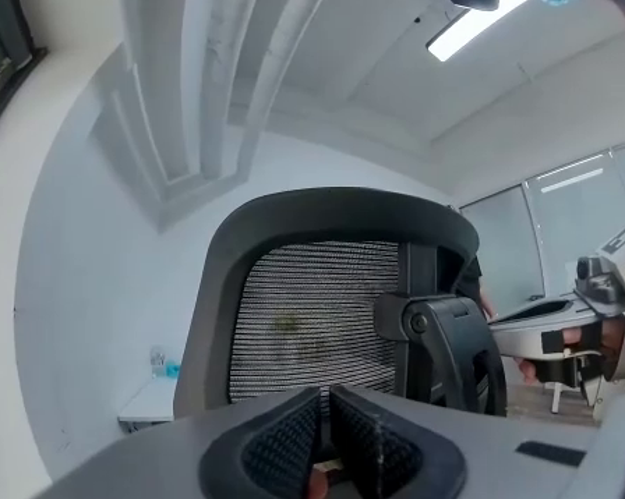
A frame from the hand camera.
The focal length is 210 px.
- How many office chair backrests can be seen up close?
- One
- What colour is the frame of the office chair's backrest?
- Black
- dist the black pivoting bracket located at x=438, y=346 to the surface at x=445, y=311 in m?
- About 0.023 m.
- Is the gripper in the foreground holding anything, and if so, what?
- It doesn't appear to be holding any object.
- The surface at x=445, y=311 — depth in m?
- About 0.115 m.
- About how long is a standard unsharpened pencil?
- About 19 cm
